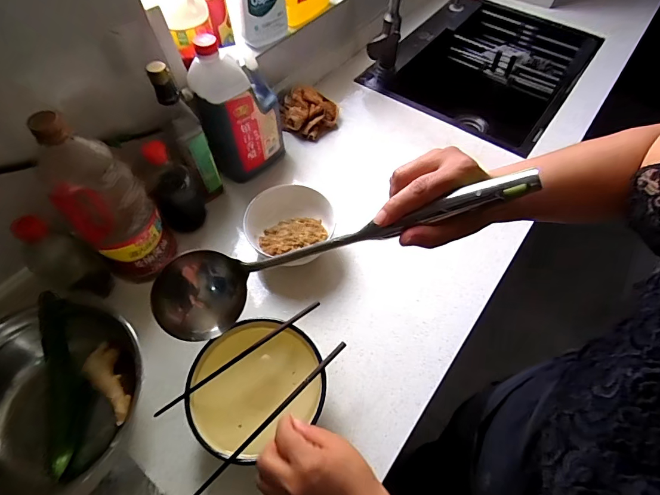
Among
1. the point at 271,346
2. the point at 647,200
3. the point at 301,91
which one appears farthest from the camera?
the point at 301,91

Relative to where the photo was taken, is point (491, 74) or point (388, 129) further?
point (491, 74)

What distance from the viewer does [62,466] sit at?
0.49m

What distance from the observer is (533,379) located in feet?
1.55

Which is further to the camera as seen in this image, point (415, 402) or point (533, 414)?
point (415, 402)

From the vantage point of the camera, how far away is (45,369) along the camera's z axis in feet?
1.74

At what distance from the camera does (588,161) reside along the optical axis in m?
0.37

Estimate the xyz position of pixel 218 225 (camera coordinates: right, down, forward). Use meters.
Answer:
(-0.219, -0.044, 0.754)

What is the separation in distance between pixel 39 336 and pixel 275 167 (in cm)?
50.8

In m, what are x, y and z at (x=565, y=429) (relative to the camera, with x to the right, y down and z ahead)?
(0.155, 0.120, 0.253)

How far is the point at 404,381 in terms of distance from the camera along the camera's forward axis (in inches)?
22.53

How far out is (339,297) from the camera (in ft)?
2.13

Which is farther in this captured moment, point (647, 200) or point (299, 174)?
point (299, 174)

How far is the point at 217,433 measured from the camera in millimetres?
494

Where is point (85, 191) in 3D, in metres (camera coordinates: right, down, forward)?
(-0.314, -0.072, 0.492)

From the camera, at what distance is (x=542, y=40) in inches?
42.96

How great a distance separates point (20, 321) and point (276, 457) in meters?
0.40

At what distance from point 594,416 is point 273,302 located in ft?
1.53

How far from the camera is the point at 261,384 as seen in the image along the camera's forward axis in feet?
1.75

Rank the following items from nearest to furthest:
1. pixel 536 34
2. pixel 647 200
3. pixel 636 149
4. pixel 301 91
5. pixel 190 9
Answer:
pixel 647 200, pixel 636 149, pixel 190 9, pixel 301 91, pixel 536 34

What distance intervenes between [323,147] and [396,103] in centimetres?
23.1

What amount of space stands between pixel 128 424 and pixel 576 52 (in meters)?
1.34

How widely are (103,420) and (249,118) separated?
20.55 inches
